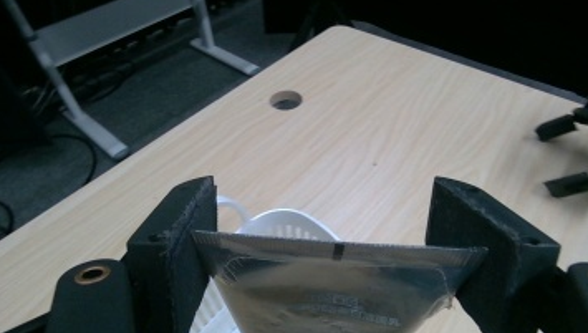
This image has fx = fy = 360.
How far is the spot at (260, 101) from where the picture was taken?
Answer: Approximately 0.551 m.
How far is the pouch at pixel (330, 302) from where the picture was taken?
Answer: Approximately 0.074 m.
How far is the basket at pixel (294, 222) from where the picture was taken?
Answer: Approximately 0.287 m.
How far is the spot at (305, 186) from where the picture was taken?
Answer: Approximately 0.432 m.
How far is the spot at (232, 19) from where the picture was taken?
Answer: Approximately 2.226 m.
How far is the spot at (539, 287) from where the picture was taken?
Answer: Approximately 0.067 m.
